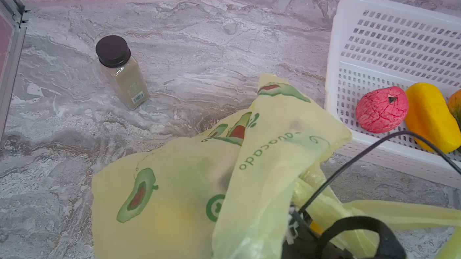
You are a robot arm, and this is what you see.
If an outpainting tool extended the scene outward past the black cap near (x=112, y=47), away from the pink ball, which border would grow, left or right?
a. left b. right

a

If this image were projected onto a thin screen and watched from behind the screen, would the black cap near (x=112, y=47) appear to the left or right of the yellow pepper near (x=429, y=120)?
a. right b. left

a

Between the pink ball and the small bottle near (x=121, y=67), which would max() with key set to pixel x return, the pink ball or the small bottle near (x=121, y=67)?
a. the small bottle b. the pink ball

b

If you scanned the image starting at its right edge, which would you reach last, the small bottle near (x=121, y=67) or the yellow pepper near (x=429, y=120)?
a. the small bottle b. the yellow pepper

a

